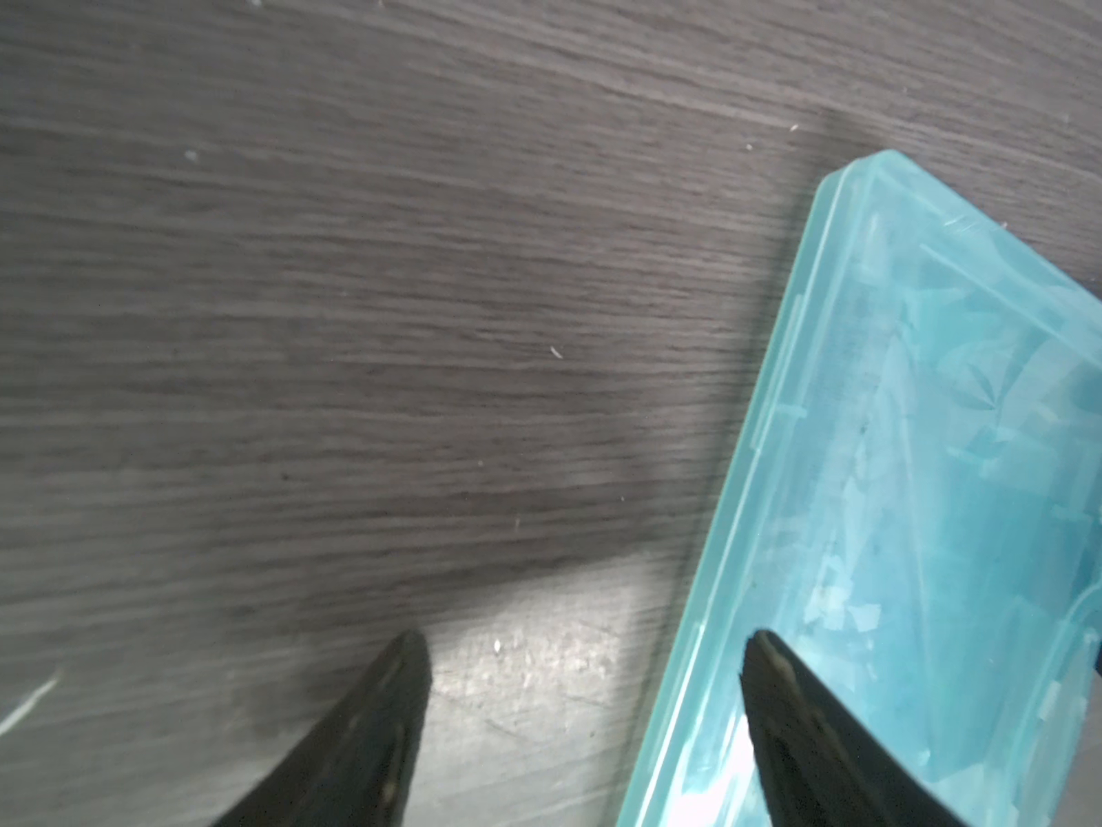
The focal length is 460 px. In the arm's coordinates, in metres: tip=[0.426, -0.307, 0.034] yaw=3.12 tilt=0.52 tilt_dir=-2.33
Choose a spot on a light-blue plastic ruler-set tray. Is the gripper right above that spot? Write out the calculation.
Light-blue plastic ruler-set tray: pixel (939, 484)
Where the gripper would land: (553, 630)
Gap right in the picture ≈ 0.115 m
Gap up in the picture ≈ 0.023 m
Picture right, in the arm's axes = (cos(yaw), sin(yaw)) = (cos(3.12), sin(3.12)) = (-1.000, 0.022)
Picture up, in the arm's axes = (-sin(yaw), cos(yaw)) = (-0.022, -1.000)
Move = gap right × picture right + gap up × picture up = 0.115 × (-1.000, 0.022) + 0.023 × (-0.022, -1.000) = (-0.116, -0.020) m
New position = tip + move = (0.426, -0.307) + (-0.116, -0.020) = (0.310, -0.327) m
Distance to move = √((-0.116)² + (-0.020)²) = 0.118 m
Lined up (within 0.02 m)? 0.118 ≥ 0.02, so no
